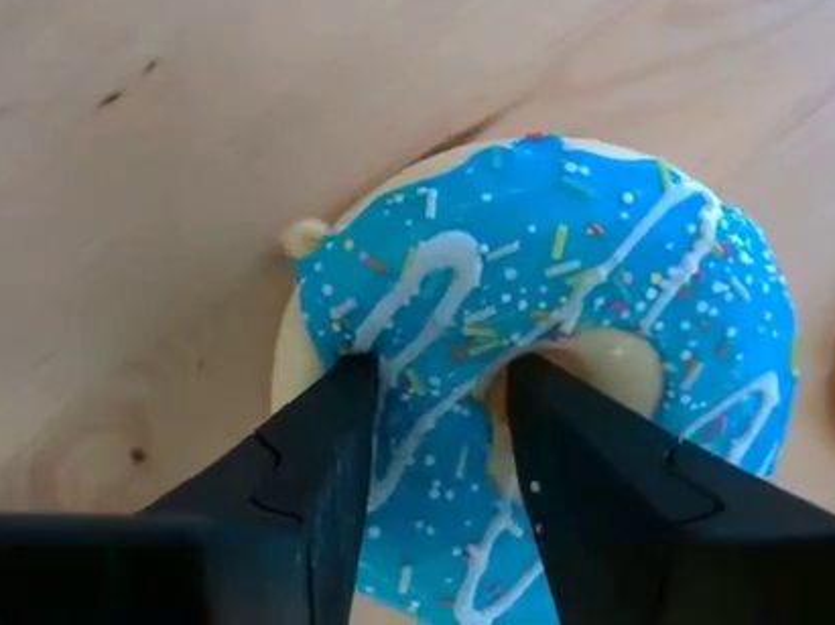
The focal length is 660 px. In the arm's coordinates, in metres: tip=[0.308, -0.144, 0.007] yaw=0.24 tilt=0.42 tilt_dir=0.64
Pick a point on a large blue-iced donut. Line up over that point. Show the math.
Large blue-iced donut: at (557, 362)
Where the gripper would land: (419, 380)
Gap right in the picture ≈ 0.014 m
Gap up in the picture ≈ 0.007 m
Picture right, in the arm's axes = (cos(yaw), sin(yaw)) = (cos(0.24), sin(0.24)) = (0.971, 0.238)
Picture up, in the arm's axes = (-sin(yaw), cos(yaw)) = (-0.238, 0.971)
Move = gap right · picture right + gap up · picture up = 0.014 · (0.971, 0.238) + 0.007 · (-0.238, 0.971) = (0.012, 0.010) m
Target = tip + move = (0.308, -0.144) + (0.012, 0.010) = (0.320, -0.134) m
Distance to move = √(0.012² + 0.010²) = 0.016 m
Lined up before the move (within 0.02 m)? 0.016 < 0.02, so yes
